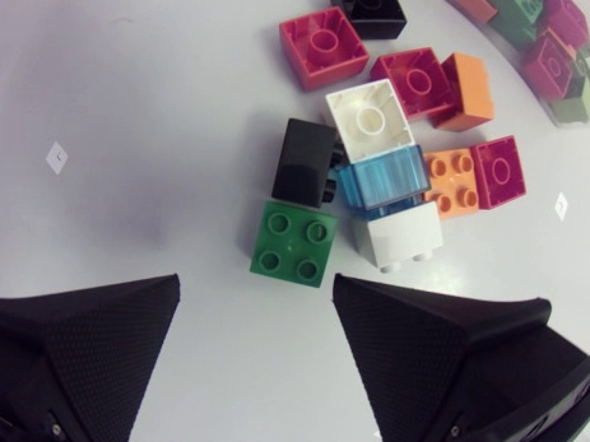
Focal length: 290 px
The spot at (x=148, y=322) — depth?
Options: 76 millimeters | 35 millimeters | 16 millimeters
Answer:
76 millimeters
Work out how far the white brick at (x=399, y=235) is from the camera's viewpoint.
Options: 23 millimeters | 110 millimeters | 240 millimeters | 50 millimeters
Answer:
110 millimeters
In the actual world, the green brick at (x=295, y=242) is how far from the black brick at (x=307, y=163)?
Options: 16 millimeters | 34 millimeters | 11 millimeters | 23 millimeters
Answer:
34 millimeters
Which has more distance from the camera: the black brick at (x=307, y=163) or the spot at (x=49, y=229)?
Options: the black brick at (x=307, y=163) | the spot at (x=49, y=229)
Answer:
the spot at (x=49, y=229)
